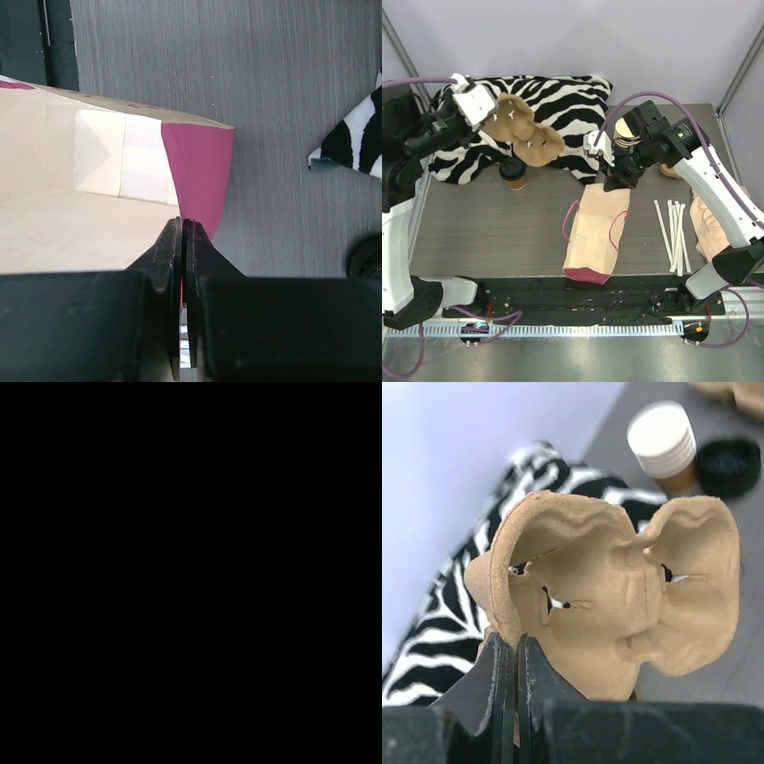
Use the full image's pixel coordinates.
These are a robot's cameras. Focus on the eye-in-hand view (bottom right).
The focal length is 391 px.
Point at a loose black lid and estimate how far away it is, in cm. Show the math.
Pixel: (727, 464)
Opposite edges: (728, 437), (728, 499)
Size in the image = 499 - 437 = 62 px
True size ~ 9.8 cm
Distance = focal length * true size / size in the image = 391 * 9.8 / 62 = 61.8 cm
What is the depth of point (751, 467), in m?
0.569
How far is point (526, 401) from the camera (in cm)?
71.0
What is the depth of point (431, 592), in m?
0.718
